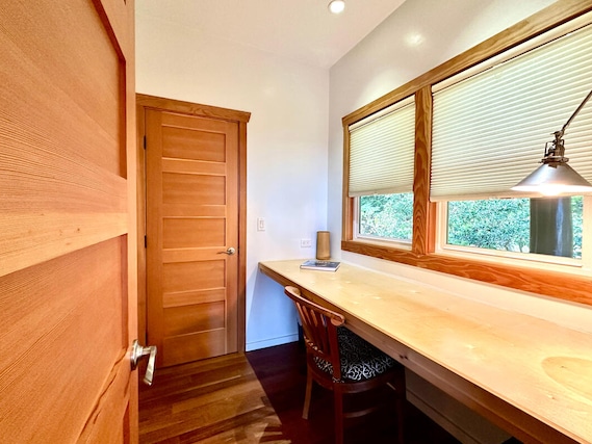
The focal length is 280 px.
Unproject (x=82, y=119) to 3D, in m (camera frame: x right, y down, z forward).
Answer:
(-0.33, -0.16, 0.44)

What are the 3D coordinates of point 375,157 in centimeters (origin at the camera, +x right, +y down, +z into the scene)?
(62, -51, 220)

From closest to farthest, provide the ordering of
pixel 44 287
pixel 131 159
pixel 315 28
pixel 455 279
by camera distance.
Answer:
pixel 44 287 < pixel 131 159 < pixel 455 279 < pixel 315 28

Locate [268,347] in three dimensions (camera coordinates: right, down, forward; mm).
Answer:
(-250, 1172, 2616)

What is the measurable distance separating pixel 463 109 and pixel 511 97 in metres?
0.24

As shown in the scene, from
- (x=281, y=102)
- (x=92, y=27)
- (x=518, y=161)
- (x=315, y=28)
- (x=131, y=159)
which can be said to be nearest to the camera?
(x=92, y=27)

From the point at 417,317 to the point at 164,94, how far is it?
2295mm

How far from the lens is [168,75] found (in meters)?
2.18

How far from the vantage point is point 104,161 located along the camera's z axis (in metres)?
0.55

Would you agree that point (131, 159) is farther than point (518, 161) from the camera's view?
No

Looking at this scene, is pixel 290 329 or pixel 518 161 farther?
pixel 290 329

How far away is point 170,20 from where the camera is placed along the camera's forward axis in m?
2.13

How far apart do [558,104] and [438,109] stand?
23.7 inches

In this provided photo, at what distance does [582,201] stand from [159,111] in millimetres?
2585

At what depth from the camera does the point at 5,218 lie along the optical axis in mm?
256

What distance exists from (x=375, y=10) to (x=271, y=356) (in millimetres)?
2823

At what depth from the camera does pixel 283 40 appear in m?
2.32

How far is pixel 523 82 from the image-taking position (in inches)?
50.3

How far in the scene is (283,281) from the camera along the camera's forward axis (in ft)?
6.90

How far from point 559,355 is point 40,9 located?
4.87 ft

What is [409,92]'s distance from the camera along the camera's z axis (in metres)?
1.84

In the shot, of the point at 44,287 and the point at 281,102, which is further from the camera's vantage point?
the point at 281,102

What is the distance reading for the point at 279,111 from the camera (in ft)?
8.48
